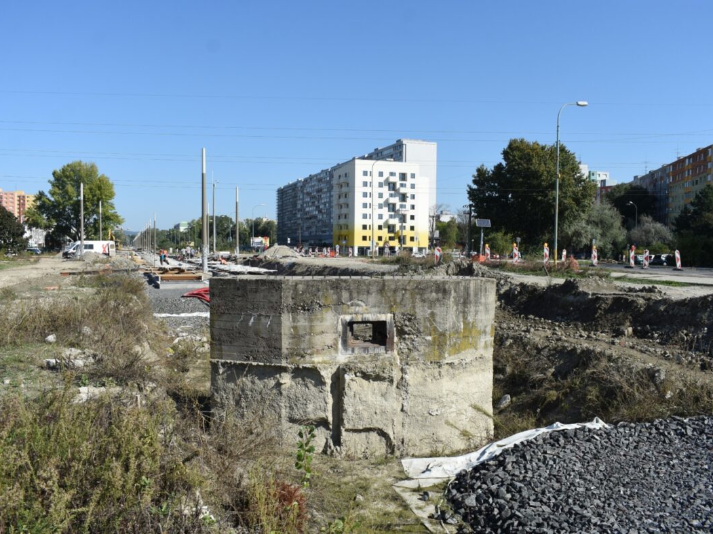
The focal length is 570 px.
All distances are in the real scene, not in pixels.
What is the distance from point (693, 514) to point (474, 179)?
120ft

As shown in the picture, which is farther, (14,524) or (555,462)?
(555,462)

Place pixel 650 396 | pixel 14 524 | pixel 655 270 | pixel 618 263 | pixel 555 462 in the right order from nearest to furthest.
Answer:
pixel 14 524, pixel 555 462, pixel 650 396, pixel 655 270, pixel 618 263

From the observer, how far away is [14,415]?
15.1 ft

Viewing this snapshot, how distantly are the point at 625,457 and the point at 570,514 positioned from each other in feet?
4.80

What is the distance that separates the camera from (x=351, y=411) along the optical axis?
24.3 feet

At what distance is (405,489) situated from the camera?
660 cm

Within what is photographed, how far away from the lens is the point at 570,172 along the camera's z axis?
121ft

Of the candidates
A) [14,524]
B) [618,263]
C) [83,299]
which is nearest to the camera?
[14,524]

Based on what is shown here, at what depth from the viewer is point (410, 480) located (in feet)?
22.4

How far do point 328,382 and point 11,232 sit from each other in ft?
166

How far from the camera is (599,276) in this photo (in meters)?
21.0

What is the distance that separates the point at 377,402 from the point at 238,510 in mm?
2899

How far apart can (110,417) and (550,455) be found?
15.4 feet

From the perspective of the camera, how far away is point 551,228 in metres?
38.0

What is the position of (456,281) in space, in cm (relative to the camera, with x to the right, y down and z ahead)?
(136, 20, 784)

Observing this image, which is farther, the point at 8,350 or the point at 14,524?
the point at 8,350

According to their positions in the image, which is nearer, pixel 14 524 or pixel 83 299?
pixel 14 524

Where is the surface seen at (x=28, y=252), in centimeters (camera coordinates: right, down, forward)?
(-3021, -134, 5282)

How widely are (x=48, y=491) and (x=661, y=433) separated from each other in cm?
668

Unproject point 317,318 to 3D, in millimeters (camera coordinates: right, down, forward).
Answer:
(-488, 657, 7265)

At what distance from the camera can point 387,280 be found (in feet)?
24.7

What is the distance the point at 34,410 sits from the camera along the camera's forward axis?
4788 mm
